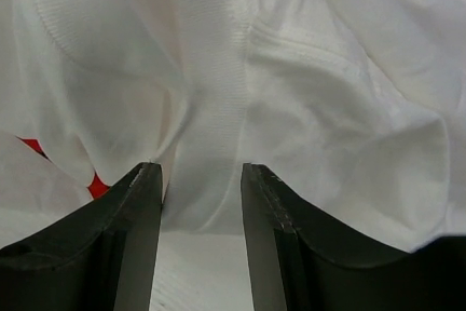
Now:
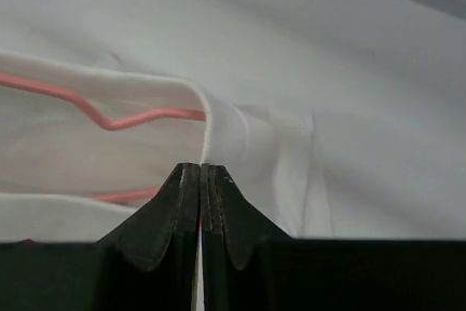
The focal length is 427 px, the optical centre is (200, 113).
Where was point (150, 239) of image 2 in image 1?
on the gripper
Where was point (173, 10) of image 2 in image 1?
out of view
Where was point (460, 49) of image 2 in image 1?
out of view
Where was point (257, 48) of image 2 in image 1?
out of view
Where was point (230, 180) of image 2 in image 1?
on the gripper
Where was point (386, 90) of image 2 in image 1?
out of view
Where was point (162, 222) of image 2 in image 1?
on the gripper
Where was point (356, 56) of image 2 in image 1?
out of view
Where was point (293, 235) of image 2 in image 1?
on the gripper
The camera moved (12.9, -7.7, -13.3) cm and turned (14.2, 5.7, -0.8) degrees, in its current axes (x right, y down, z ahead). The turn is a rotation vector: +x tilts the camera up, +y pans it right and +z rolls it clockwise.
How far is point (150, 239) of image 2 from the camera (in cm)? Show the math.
Match in image 1: it moves with the camera, so can't triangulate
Depth by eye ≈ 8.1 cm
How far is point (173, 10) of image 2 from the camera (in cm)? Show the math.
Match in image 1: out of view, so can't triangulate
Depth by eye ≈ 51.9 cm
